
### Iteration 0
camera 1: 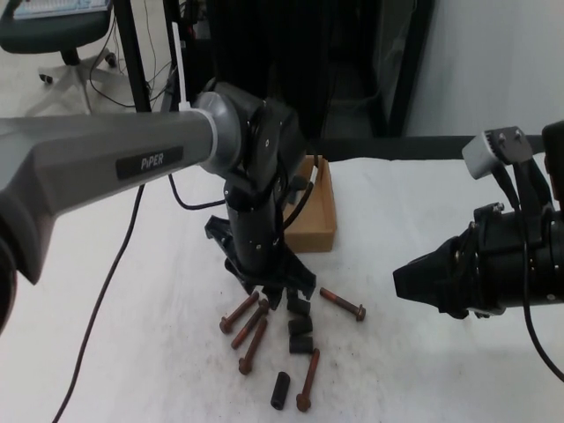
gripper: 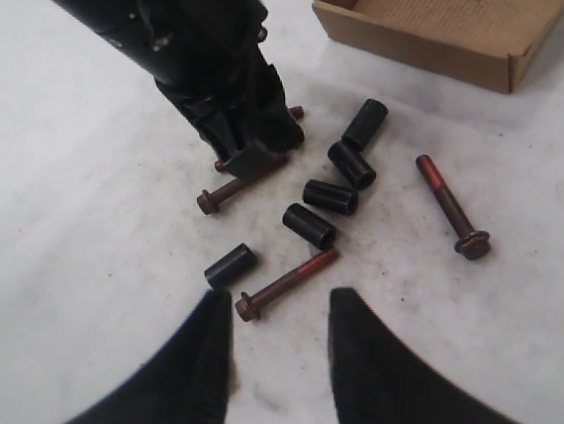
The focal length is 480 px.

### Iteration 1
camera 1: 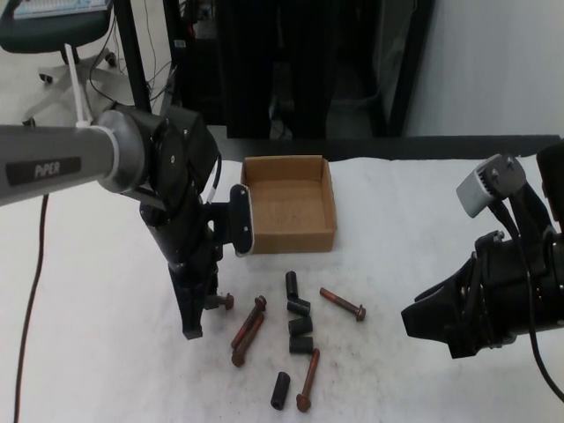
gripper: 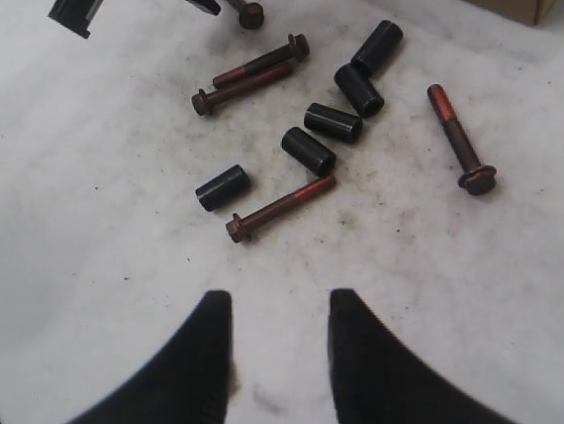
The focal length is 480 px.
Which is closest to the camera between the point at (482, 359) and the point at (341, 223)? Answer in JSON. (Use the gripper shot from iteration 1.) {"estimate": "point at (482, 359)"}
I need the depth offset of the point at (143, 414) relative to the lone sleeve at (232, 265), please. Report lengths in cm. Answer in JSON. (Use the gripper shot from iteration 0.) {"estimate_cm": -26.0}
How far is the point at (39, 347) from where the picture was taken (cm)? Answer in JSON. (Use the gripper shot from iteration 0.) {"estimate_cm": 38.3}
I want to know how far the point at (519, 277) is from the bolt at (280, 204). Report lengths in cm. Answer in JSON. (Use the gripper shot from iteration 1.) {"estimate_cm": 13.9}
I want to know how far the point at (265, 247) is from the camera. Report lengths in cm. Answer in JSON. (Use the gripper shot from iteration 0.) {"estimate_cm": 34.1}
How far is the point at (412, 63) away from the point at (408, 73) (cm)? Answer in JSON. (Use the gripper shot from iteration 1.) {"estimate_cm": 0.8}
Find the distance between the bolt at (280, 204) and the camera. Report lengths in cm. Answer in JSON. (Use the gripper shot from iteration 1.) {"estimate_cm": 30.2}
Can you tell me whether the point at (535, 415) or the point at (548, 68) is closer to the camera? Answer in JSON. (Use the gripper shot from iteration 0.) {"estimate": "point at (535, 415)"}
